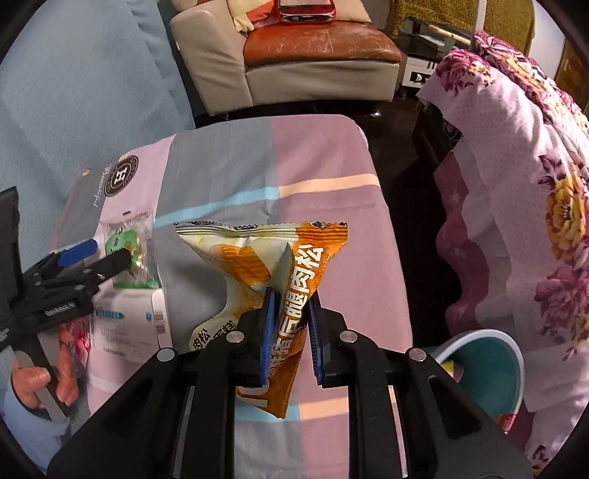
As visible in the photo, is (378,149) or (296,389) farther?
(378,149)

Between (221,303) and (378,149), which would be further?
(378,149)

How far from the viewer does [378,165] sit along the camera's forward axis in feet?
2.850

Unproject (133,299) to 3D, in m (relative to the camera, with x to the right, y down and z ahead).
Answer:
(-0.157, 0.061, 0.179)

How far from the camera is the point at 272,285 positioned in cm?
11.8

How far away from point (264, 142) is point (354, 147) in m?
0.111

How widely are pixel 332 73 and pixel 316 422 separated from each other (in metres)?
0.998

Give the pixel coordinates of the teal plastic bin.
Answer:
[482,372]

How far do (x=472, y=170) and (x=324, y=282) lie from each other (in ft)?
1.424

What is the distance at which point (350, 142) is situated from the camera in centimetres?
25.3

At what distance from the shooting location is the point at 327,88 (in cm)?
78.9

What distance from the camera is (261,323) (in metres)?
0.086

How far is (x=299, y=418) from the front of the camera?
0.465 feet

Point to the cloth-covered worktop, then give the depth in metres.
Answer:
[331,206], 0.216 metres

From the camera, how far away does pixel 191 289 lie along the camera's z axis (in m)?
0.198

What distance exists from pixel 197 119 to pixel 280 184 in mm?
1015

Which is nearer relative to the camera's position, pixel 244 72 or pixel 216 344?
pixel 216 344

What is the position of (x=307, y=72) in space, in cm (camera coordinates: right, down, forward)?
(6.3, -64.8, 71.5)

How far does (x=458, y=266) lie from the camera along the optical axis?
434 mm

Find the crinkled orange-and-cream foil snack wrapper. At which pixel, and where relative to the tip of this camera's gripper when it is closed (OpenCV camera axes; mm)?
[257,272], offset (-19, -18, -9)
